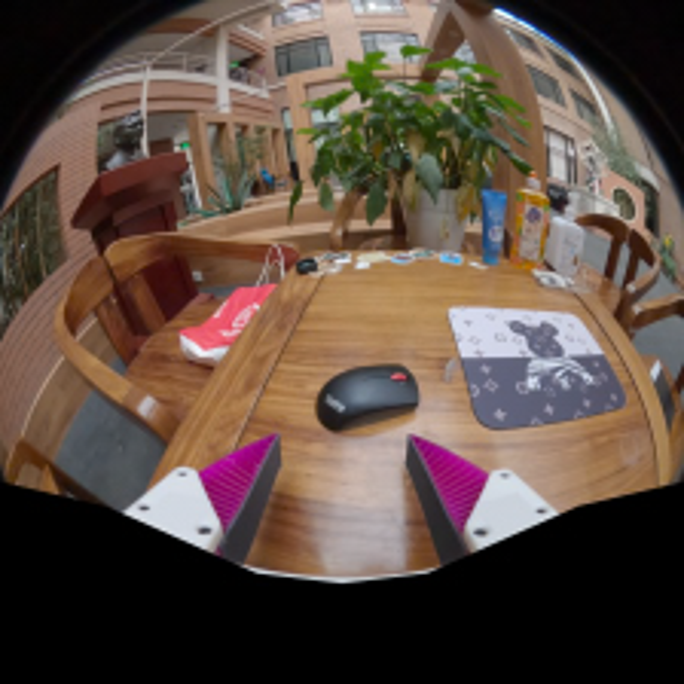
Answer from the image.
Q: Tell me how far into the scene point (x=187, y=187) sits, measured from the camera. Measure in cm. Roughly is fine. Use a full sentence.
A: Point (x=187, y=187) lies at roughly 466 centimeters from the camera.
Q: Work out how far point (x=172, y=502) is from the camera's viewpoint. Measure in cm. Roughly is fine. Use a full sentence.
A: From the lens, point (x=172, y=502) is about 7 centimeters away.
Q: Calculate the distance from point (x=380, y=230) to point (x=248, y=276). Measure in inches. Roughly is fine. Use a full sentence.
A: distance from point (x=380, y=230) to point (x=248, y=276) is roughly 42 inches
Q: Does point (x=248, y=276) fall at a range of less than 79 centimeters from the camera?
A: Nope.
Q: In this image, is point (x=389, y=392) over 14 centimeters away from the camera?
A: Yep.
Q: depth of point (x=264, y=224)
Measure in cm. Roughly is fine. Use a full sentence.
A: Point (x=264, y=224) sits 203 centimeters from the camera.
